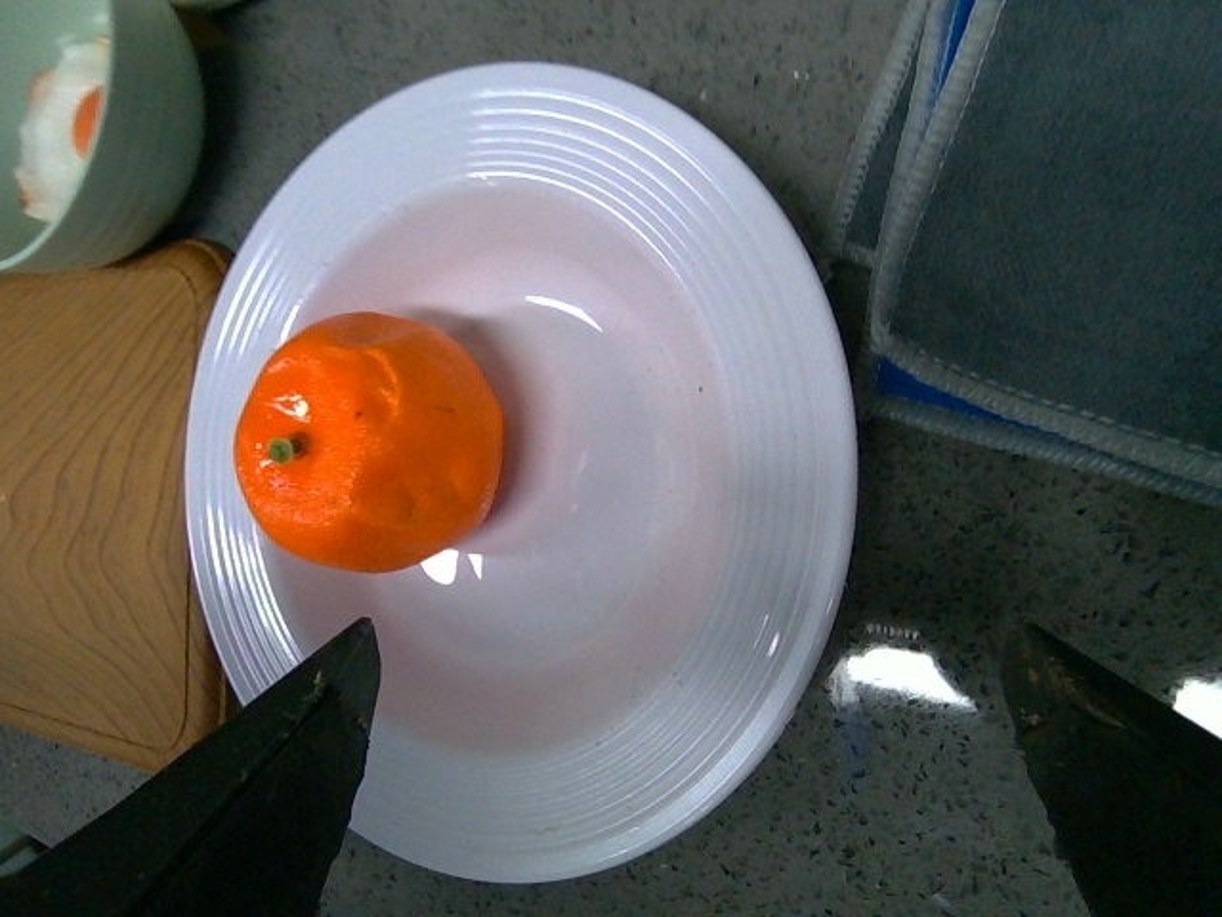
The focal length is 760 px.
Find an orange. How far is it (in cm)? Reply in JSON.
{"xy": [369, 446], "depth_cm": 18.7}
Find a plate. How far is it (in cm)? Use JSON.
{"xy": [764, 383], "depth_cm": 17.0}
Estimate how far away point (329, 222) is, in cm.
23.3
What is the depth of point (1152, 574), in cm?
16.6
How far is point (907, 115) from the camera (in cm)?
18.0
